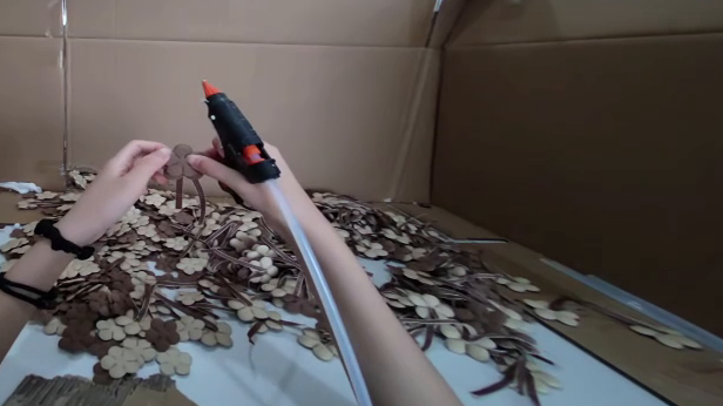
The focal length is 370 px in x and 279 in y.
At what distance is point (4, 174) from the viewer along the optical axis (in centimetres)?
56.7

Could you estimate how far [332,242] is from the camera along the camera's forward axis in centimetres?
33.0

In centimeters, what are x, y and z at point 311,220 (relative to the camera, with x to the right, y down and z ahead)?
(-3.3, 2.1, 32.3)

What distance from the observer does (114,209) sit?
0.252 m

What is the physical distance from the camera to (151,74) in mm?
605

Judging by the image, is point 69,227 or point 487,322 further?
point 487,322

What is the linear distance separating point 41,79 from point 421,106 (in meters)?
0.792

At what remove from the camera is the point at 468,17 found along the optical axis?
80.5 centimetres

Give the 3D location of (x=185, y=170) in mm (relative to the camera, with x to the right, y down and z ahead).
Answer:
(-132, -27, 308)

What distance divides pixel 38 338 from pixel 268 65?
68.3 centimetres

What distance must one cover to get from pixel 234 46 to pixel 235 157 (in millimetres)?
510

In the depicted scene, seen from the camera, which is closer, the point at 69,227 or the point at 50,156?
the point at 69,227

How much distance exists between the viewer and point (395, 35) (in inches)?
31.34

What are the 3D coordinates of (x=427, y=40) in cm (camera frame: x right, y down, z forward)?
(14.1, -41.5, 83.3)

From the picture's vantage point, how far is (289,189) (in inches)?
12.56

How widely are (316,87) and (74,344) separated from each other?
696 mm

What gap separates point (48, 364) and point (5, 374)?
0.038 meters

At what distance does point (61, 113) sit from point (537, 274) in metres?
0.836

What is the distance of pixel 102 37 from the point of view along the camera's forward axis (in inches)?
20.25

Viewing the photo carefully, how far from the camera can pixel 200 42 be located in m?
0.616
